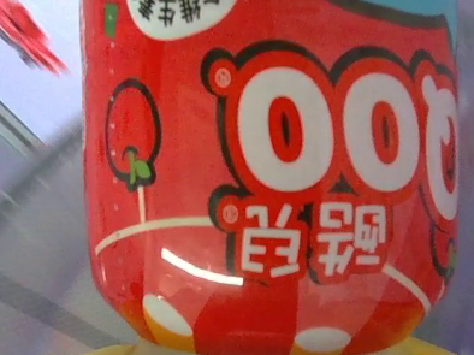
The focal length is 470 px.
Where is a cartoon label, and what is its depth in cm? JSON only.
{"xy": [271, 138], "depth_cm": 6.5}
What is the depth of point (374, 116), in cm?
6.8
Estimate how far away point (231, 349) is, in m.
0.068
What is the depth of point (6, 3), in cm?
43.6
